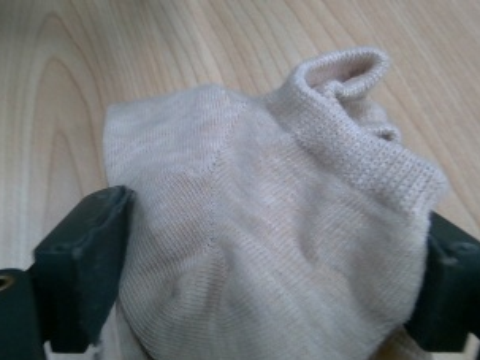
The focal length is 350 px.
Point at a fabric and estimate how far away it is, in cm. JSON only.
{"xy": [273, 273], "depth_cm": 6.5}
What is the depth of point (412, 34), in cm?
13.8
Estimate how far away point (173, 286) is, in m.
0.071
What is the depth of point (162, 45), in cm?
14.4
